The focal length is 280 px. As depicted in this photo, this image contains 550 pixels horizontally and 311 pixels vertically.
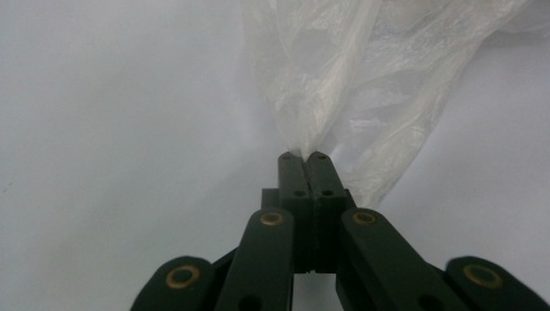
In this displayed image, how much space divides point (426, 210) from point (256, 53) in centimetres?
9.9

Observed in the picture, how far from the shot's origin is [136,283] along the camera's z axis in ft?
0.349

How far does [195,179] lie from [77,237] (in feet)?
0.166

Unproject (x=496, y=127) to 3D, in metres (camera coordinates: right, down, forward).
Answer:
(0.104, -0.013, 0.131)

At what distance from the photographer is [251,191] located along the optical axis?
4.54 inches

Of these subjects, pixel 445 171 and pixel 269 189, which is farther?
pixel 445 171

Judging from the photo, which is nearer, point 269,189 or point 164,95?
point 269,189

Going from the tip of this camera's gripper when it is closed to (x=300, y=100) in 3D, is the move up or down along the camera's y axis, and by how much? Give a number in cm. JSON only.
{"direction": "up", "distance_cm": 2.9}

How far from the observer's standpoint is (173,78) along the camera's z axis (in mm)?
128

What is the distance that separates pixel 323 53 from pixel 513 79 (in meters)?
0.099

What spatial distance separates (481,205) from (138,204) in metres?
0.146

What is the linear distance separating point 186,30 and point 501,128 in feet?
0.514

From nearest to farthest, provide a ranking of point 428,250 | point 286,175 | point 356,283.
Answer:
point 356,283
point 286,175
point 428,250

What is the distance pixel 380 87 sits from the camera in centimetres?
11.8

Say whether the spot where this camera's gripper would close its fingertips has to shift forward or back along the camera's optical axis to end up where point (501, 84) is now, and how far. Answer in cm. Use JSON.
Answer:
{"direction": "forward", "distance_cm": 2.4}

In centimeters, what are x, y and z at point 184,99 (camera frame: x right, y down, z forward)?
(-4.0, -2.5, 12.6)

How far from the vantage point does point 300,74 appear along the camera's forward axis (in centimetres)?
11.4

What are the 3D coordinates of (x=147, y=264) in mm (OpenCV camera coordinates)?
(-49, 42, 108)

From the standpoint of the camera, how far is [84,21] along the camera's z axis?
0.136m

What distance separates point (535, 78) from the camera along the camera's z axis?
0.137 m

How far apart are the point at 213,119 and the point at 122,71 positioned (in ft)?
0.162

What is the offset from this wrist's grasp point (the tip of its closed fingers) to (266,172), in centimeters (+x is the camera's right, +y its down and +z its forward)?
(-1.3, 0.0, 0.5)

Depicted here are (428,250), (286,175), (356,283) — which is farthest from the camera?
(428,250)

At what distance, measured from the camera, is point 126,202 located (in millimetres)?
114

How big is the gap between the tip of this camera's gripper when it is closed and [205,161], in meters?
0.039

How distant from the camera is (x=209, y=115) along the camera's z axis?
0.124 meters

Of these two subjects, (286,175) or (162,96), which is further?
(162,96)
